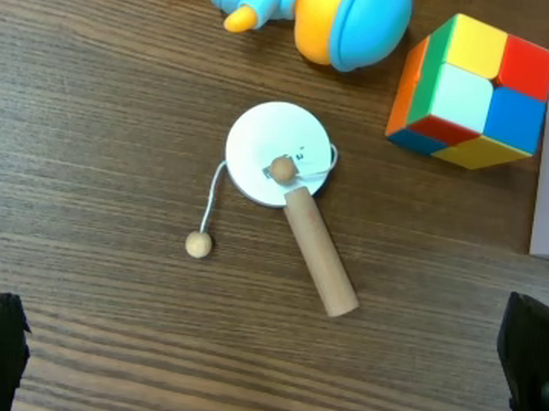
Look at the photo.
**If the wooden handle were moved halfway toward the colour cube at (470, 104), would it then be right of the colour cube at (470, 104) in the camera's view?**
no

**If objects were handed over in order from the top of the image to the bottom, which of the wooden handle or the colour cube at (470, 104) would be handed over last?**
the wooden handle

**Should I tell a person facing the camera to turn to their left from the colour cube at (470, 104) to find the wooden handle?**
no

